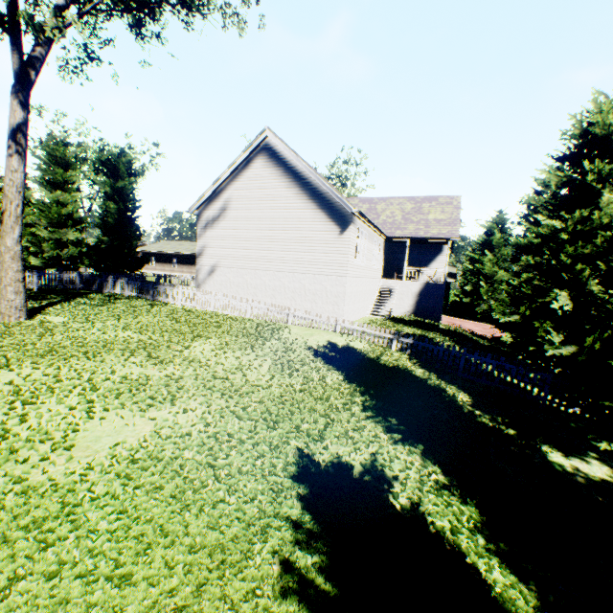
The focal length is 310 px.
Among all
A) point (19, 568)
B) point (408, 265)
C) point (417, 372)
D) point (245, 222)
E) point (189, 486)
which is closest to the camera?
point (19, 568)

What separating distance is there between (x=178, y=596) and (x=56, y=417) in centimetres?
399

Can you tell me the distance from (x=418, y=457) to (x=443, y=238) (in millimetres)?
20302

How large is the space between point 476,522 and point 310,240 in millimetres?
14153

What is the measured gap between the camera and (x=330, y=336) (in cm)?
1353

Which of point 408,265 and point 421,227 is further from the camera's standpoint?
point 408,265

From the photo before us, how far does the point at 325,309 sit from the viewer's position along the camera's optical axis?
55.2ft

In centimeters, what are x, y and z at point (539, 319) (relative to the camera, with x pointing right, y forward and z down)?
(880, 1157, 49)

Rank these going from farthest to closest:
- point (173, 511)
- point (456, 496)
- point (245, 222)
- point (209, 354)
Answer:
point (245, 222), point (209, 354), point (456, 496), point (173, 511)

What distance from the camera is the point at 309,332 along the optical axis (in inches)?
547

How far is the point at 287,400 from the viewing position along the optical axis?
23.6 feet

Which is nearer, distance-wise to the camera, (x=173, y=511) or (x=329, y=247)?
(x=173, y=511)

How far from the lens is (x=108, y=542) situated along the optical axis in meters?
3.38

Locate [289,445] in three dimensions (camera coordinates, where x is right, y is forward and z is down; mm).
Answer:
(-309, 5648, 2568)

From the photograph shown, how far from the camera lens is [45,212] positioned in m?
27.8

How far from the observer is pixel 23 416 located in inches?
206

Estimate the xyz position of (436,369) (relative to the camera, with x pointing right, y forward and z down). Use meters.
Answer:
(5.11, 12.08, 2.47)

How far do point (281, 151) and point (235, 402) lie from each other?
15001 mm

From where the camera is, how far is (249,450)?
17.1ft

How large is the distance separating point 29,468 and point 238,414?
316 centimetres

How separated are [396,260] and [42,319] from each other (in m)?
24.2

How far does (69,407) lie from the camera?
5672mm

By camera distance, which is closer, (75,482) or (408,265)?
(75,482)
